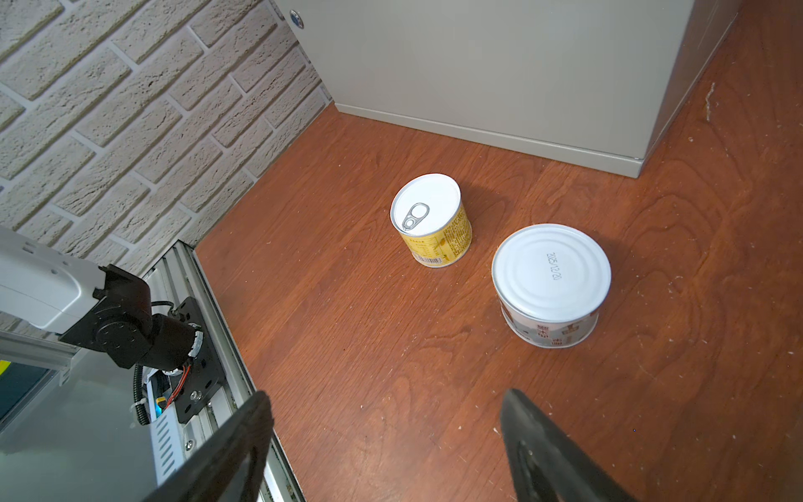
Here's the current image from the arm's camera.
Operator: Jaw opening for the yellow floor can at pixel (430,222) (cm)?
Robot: 6.8
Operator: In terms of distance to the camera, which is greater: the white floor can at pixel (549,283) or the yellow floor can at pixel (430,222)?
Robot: yellow floor can
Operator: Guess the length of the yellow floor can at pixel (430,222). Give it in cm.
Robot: 9.6
